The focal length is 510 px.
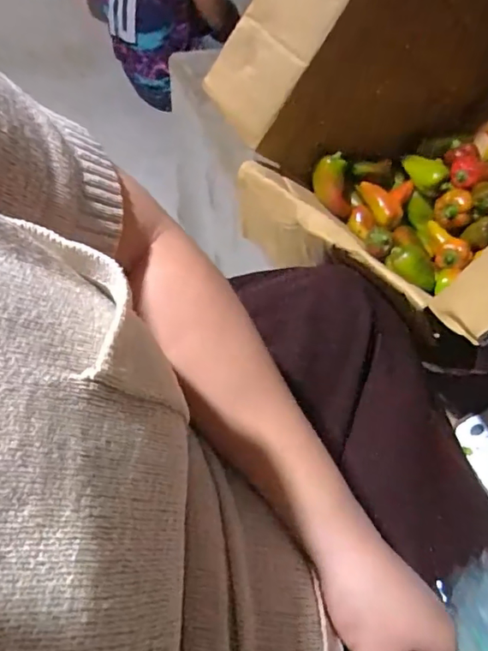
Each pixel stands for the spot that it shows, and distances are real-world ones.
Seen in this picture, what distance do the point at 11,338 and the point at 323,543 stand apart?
22.0 cm

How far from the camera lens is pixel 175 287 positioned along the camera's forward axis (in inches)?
11.58

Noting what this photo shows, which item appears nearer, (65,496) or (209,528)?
(65,496)

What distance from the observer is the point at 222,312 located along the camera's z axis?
307 mm

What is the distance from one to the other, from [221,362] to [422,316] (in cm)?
24.3

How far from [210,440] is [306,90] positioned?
0.642m

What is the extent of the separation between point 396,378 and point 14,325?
394mm

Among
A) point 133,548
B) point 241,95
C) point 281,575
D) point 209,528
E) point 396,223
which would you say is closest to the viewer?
point 133,548

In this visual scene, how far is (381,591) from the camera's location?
0.287 metres

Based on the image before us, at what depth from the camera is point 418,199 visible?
2.333 feet

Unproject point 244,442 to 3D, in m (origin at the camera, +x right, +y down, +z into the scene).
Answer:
(0.000, 0.067, 0.294)

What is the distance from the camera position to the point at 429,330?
18.21 inches

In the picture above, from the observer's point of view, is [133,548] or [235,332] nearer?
[133,548]

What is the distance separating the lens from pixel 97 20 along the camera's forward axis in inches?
76.39

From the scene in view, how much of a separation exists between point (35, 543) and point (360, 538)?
212 mm

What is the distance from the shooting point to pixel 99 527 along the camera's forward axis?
14.7 centimetres

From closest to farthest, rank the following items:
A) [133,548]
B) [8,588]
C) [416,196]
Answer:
[8,588]
[133,548]
[416,196]

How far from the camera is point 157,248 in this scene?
0.288 meters

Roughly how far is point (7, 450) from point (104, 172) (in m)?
0.171

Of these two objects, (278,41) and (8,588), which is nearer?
(8,588)

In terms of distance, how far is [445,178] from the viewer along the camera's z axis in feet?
2.215

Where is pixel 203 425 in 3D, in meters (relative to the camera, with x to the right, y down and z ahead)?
(-0.024, 0.058, 0.298)

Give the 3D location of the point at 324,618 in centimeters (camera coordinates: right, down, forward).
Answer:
(4.5, 16.7, 29.1)
